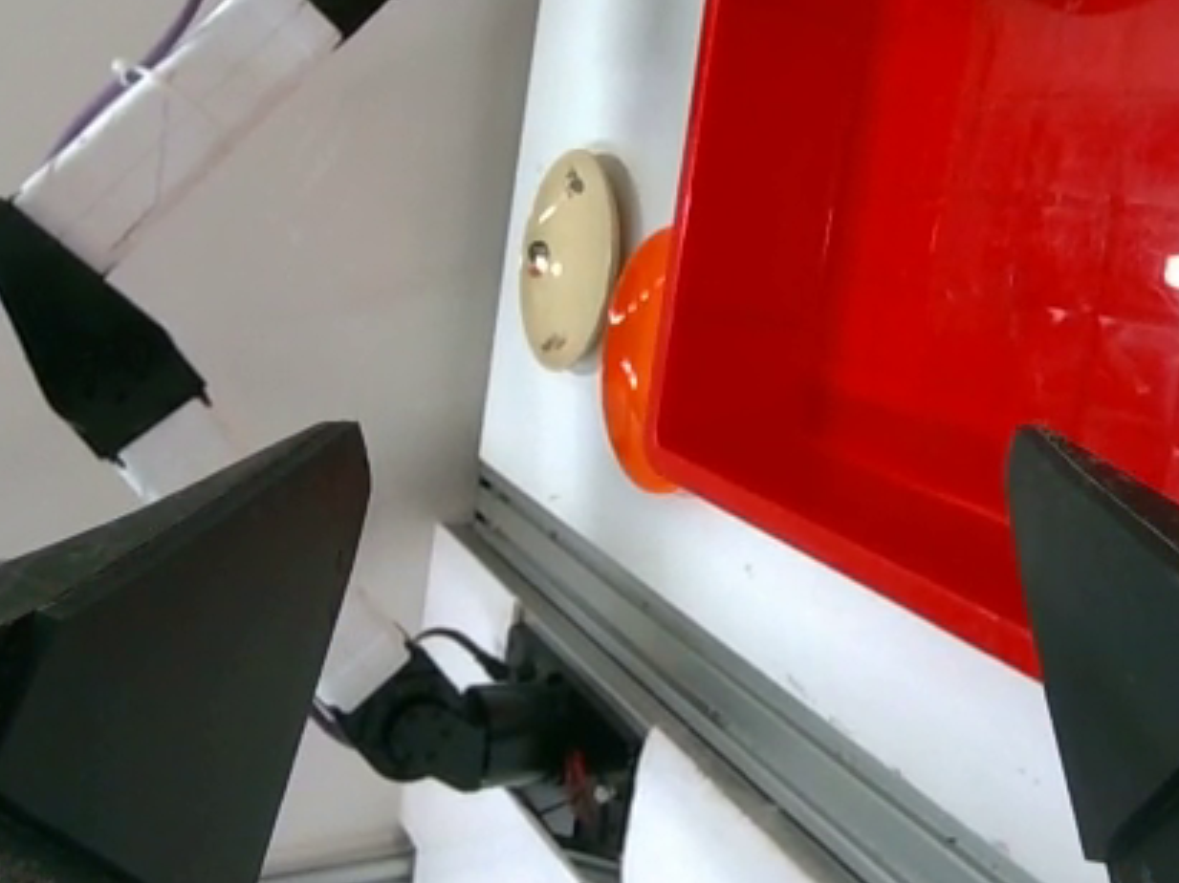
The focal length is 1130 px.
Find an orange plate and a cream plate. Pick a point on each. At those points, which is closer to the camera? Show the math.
Orange plate: pixel (638, 288), depth ~ 67.5 cm
Cream plate: pixel (569, 239), depth ~ 79.0 cm
Depths: 67.5 < 79.0
Answer: orange plate
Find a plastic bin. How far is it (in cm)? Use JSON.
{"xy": [982, 210], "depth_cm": 45.0}
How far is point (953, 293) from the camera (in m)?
0.460
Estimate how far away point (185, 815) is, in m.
0.100
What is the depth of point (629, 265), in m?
0.680
